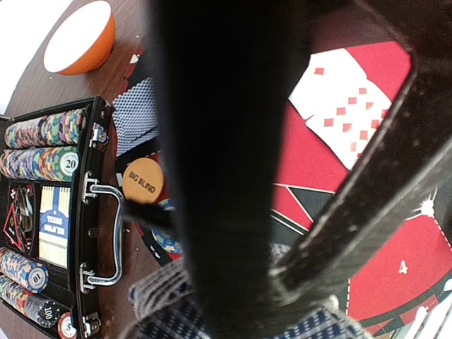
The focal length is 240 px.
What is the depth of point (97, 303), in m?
0.214
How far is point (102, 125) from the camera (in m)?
0.233
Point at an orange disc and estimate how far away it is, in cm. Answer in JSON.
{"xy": [143, 176], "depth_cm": 22.2}
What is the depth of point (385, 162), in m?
0.030
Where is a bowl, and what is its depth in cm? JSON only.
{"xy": [80, 45], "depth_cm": 21.5}
